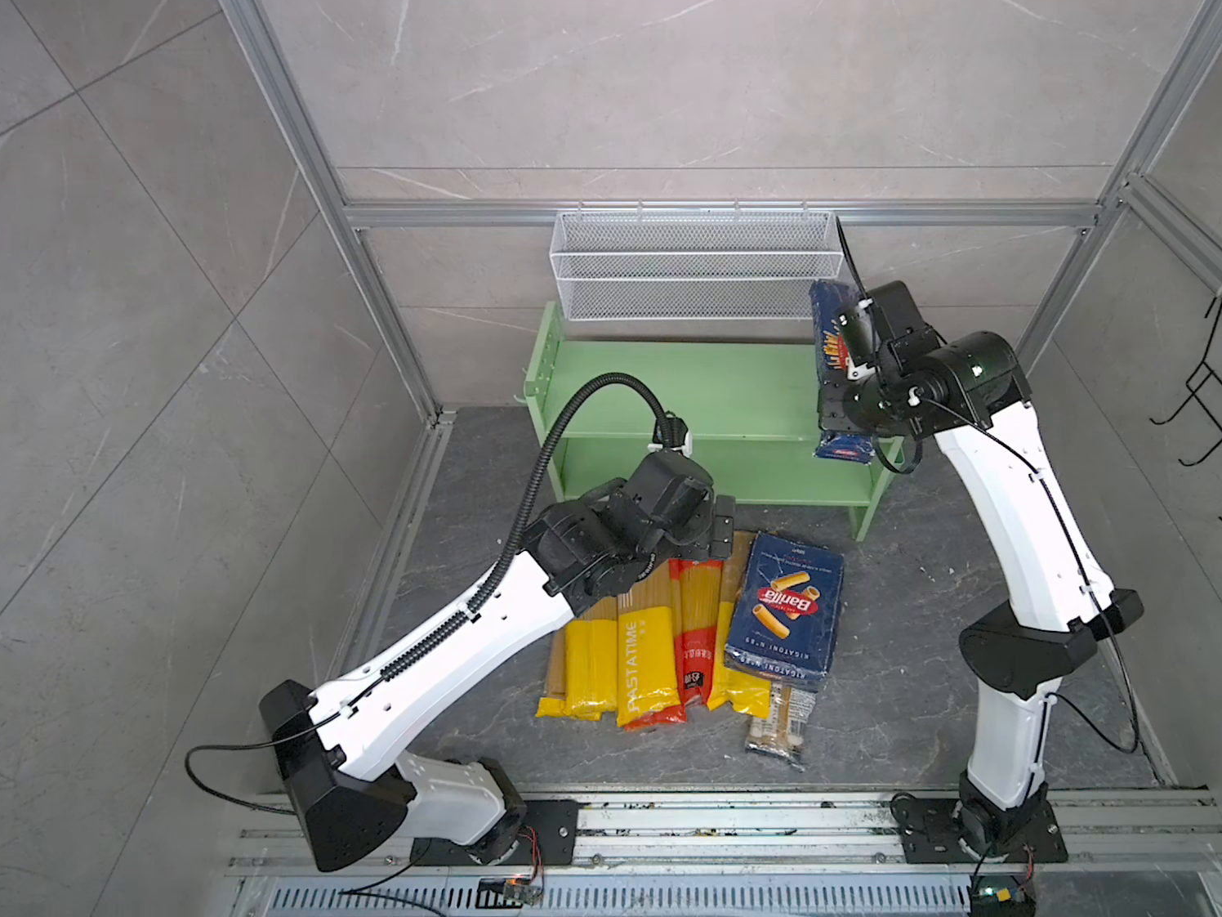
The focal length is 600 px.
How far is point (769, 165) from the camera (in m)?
0.890
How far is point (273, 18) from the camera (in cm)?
75.0
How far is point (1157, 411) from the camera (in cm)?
86.9
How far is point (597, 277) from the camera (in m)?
0.952
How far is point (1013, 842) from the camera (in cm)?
68.6
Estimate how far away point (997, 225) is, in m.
0.968
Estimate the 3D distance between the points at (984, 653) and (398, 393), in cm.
110.8
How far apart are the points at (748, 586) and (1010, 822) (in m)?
0.402
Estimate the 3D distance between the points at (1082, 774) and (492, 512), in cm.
97.9
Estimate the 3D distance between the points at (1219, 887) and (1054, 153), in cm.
98.8
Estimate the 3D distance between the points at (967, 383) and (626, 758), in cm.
65.7
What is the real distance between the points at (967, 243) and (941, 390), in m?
0.665
